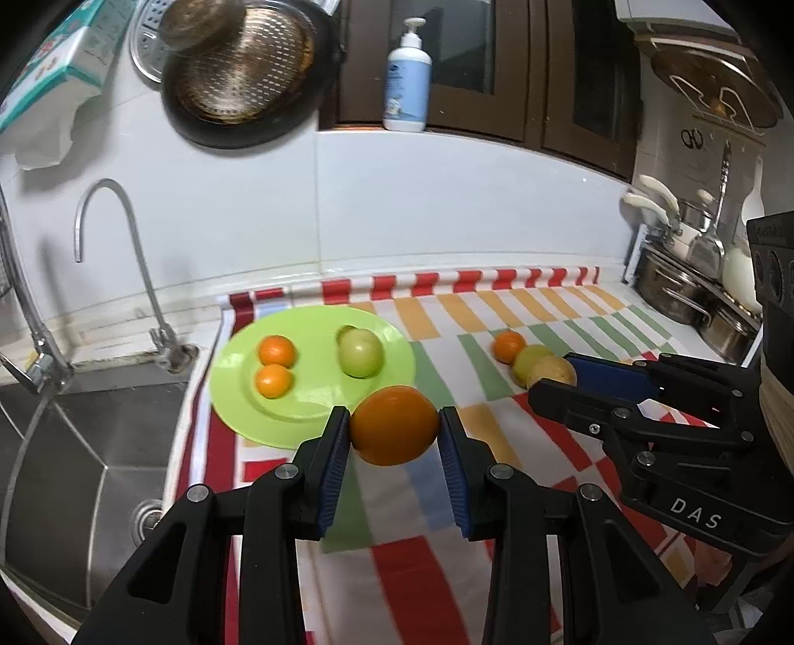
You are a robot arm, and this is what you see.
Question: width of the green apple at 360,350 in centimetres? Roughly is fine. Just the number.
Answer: 5

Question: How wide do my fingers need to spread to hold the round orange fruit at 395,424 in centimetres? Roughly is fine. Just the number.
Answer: 3

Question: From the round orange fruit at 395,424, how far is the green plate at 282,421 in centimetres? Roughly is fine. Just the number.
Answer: 18

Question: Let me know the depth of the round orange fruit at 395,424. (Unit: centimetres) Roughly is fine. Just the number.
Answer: 11

